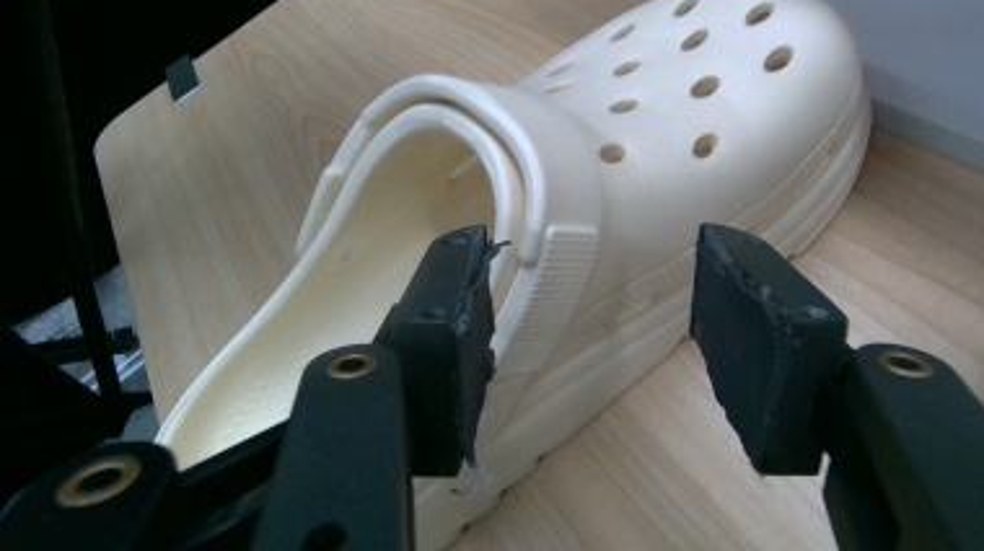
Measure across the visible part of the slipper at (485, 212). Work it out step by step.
Real size ≈ 11.3 cm
Edges: (386, 92), (629, 385)
Size in the image = sqrt((629 - 386)^2 + (385 - 92)^2) = 381 px
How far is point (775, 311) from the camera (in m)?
0.072
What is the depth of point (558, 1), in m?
0.308
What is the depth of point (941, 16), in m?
0.217
